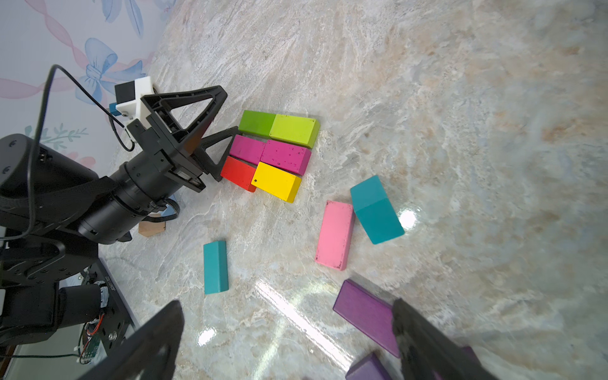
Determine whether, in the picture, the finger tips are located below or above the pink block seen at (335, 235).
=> Below.
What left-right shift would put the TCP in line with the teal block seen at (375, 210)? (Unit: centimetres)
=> 7.3 centimeters right.
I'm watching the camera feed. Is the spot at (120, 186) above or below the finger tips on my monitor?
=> Above.
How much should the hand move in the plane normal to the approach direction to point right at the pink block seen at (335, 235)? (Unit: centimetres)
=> 4.3 centimeters right; 4.3 centimeters down.
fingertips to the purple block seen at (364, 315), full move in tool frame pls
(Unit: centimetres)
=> 6.3 centimeters right; 8.5 centimeters down; 5.7 centimeters forward.
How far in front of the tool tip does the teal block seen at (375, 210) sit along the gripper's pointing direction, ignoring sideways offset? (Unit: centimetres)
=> About 9.8 centimeters.
